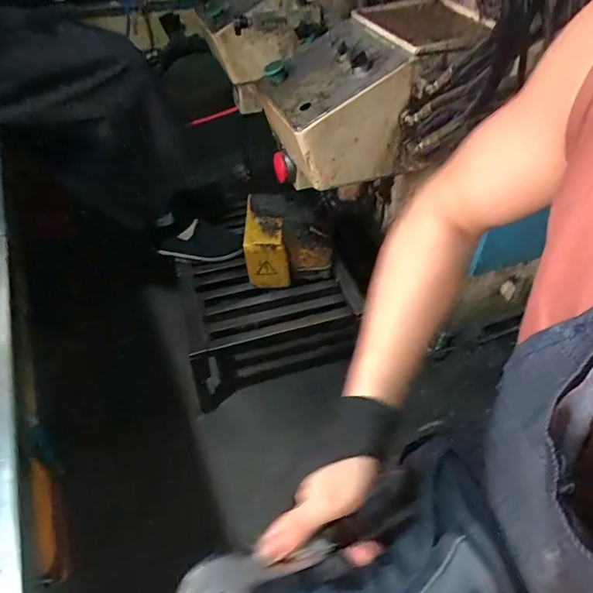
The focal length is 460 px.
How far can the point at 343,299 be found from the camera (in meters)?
1.20

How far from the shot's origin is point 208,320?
3.822 ft

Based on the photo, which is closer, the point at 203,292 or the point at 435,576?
the point at 435,576

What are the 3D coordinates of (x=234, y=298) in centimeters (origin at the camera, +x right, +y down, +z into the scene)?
(-16.0, 0.5, 121.1)

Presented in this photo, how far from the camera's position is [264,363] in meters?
1.31

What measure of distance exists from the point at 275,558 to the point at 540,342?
0.746 feet

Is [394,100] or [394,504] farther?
[394,100]

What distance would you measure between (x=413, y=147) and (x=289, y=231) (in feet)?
1.43

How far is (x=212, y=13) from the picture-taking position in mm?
1107

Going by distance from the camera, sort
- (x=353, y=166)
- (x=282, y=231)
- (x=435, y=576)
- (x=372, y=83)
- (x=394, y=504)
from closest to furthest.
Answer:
(x=435, y=576), (x=394, y=504), (x=372, y=83), (x=353, y=166), (x=282, y=231)

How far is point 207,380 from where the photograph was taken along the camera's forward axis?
3.984ft

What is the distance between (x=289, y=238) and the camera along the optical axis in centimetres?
117.7

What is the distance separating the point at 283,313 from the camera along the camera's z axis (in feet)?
3.82

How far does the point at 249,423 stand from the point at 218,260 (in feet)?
1.49

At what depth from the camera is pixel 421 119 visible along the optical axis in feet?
2.49

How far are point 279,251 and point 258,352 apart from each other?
0.31 metres

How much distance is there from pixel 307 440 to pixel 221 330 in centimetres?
39.9

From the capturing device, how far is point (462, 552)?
0.38m

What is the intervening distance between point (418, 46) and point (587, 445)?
0.70 metres

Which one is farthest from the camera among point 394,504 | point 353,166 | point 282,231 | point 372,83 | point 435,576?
point 282,231

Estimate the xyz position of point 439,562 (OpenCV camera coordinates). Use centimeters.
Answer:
(11.7, 21.8, 38.0)

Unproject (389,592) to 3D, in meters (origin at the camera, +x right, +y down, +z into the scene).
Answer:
(0.074, 0.235, 0.368)

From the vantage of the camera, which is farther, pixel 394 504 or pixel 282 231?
pixel 282 231
